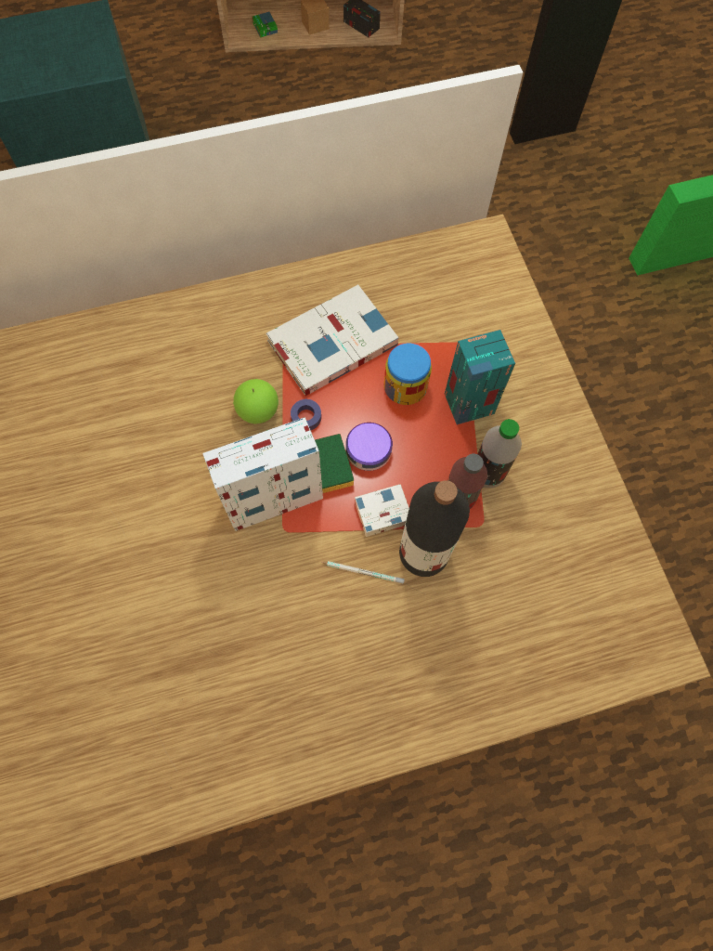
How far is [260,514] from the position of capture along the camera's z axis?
1.295 m

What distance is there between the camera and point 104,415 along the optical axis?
1.404m

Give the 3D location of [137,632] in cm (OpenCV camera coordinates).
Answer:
(-36.8, 26.5, 125.6)

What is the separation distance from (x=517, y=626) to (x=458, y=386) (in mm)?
428

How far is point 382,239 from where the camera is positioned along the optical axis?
5.521 feet

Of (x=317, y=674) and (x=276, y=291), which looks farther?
(x=276, y=291)

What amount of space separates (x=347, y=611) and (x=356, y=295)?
62.1 cm

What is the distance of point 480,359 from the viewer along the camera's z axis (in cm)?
123.7

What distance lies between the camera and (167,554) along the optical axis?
1.306m

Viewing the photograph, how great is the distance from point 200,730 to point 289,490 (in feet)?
1.347

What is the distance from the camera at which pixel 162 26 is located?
2.855m

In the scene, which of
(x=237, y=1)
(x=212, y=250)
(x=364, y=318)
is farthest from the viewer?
(x=237, y=1)

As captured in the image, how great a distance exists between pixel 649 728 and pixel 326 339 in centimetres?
132.8

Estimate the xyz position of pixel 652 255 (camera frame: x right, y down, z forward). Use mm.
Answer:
(938, -696, 2367)

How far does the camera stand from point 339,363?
1419 mm

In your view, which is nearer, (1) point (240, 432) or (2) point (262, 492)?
(2) point (262, 492)

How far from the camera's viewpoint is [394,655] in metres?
1.248
